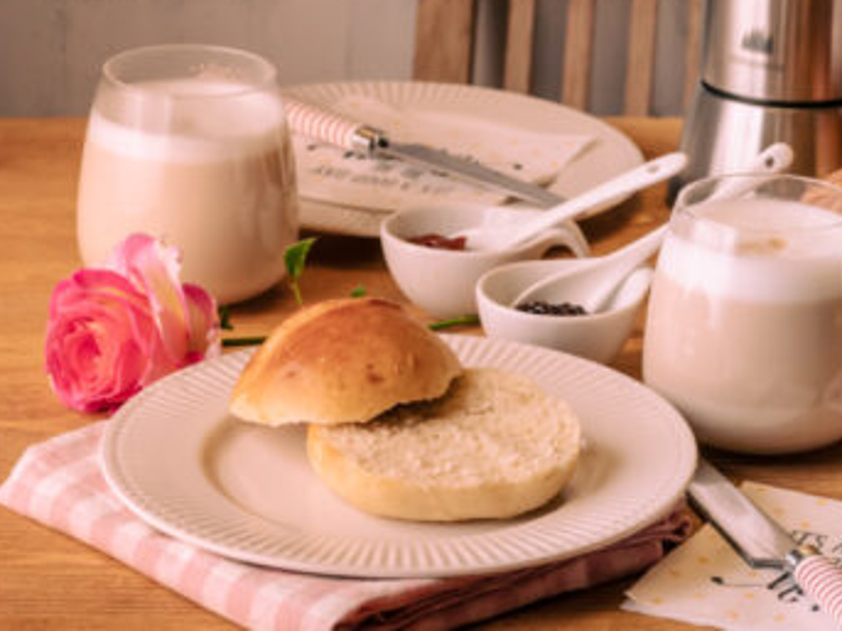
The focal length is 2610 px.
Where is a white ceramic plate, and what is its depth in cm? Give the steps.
Position in the image: (339, 538)
Endpoints: (109, 480), (693, 470)
Size in the image = √((693 - 109)² + (480 - 470)²) = 584 px
Physical size ≈ 20.1 cm
Distance from the camera = focal length · physical size / size in the image = 2610 · 20.1 / 584 = 89.8 cm
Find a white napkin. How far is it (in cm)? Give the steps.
Position in the image: (425, 131)
Endpoints: (295, 163), (592, 141)
Size in the image = √((592 - 295)² + (163 - 141)²) = 298 px
Physical size ≈ 14.4 cm
Distance from the camera = focal length · physical size / size in the image = 2610 · 14.4 / 298 = 126.1 cm
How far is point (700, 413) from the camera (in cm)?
96.4
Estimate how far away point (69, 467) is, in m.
0.910
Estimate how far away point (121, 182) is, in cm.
105.5
